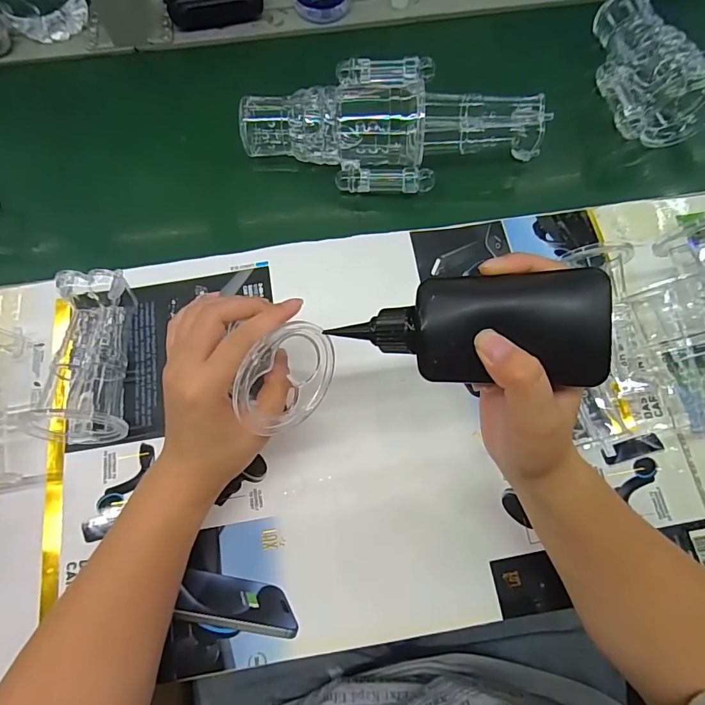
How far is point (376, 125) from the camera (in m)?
0.404
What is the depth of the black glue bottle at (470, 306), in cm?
22.2
